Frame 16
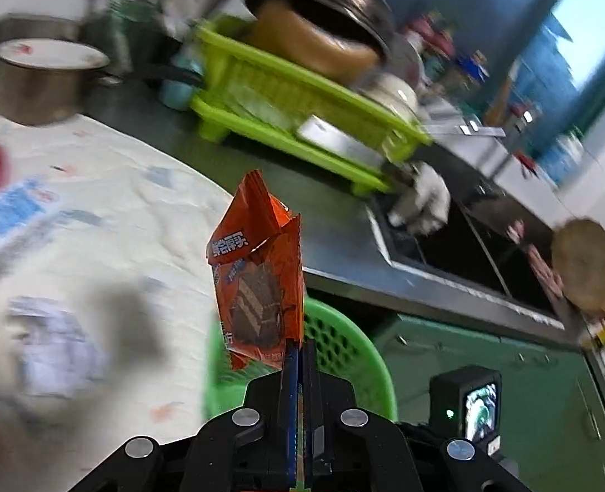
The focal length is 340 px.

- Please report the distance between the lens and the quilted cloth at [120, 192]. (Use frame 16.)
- 36 cm
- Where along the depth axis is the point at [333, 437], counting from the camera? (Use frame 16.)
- 8 cm
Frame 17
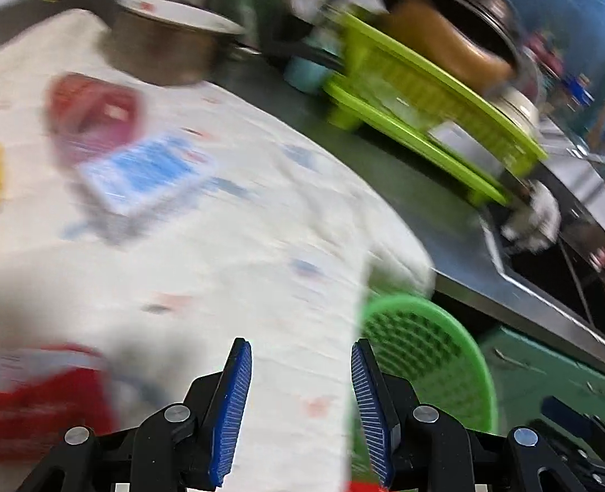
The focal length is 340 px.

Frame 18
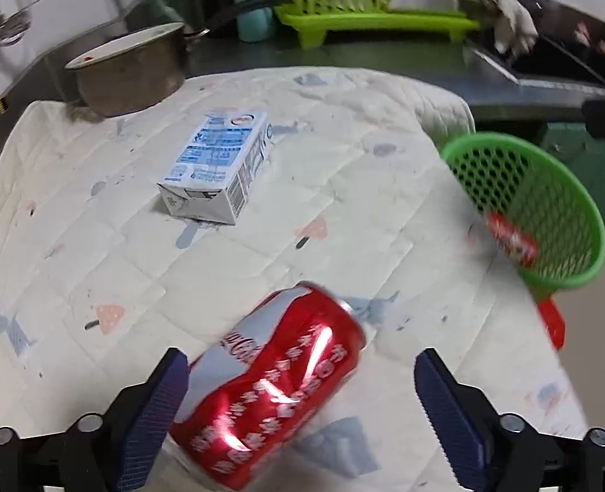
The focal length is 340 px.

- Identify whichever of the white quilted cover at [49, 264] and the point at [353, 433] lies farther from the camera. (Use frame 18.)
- The white quilted cover at [49, 264]
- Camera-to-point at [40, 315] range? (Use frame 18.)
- 23 cm
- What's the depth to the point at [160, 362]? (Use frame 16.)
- 25 cm
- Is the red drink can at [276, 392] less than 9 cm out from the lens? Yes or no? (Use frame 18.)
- No
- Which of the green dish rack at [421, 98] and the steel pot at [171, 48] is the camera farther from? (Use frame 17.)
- The green dish rack
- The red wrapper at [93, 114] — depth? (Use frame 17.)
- 24 cm
